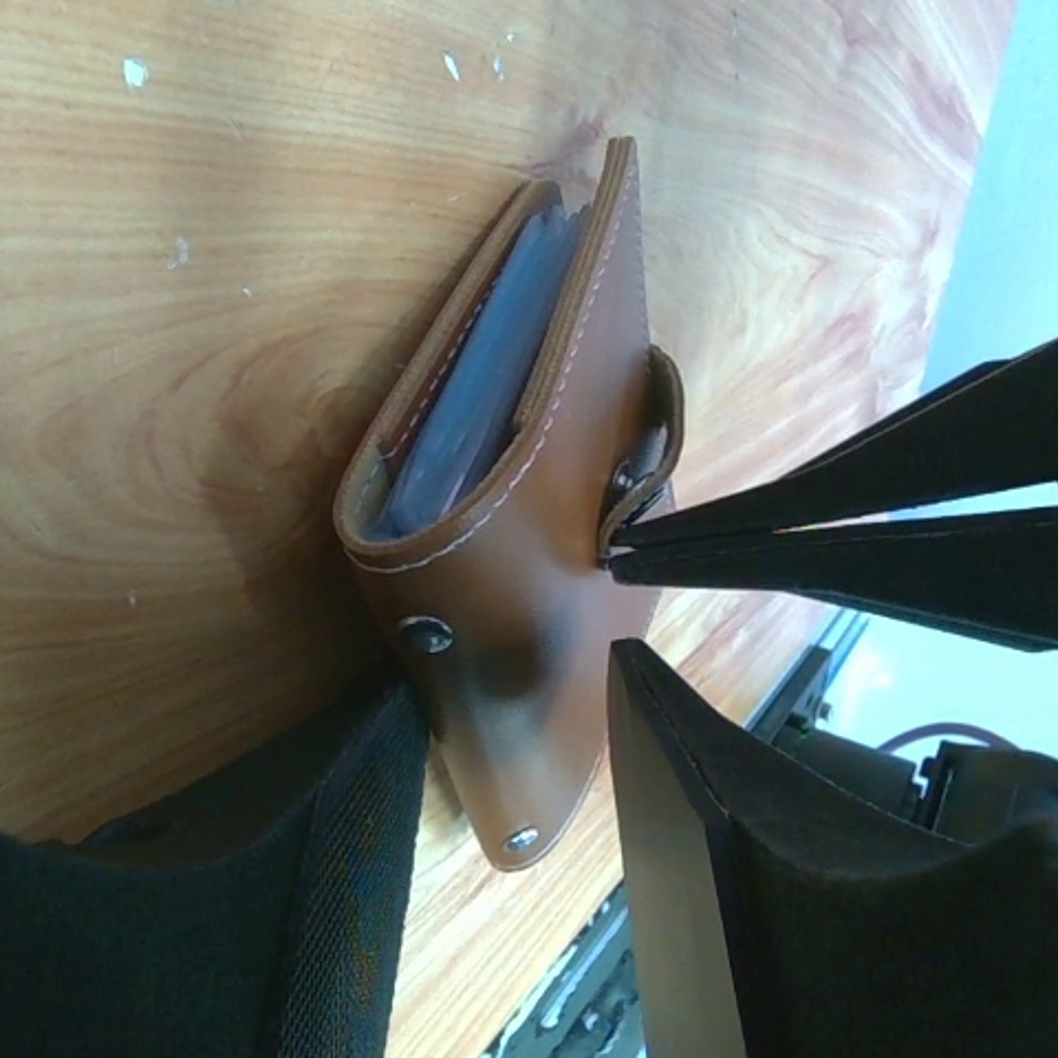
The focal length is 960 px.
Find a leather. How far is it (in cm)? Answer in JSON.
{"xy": [499, 571], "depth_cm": 11.3}
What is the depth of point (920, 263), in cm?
47.9
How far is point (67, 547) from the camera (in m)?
0.090
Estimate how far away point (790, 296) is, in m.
0.283
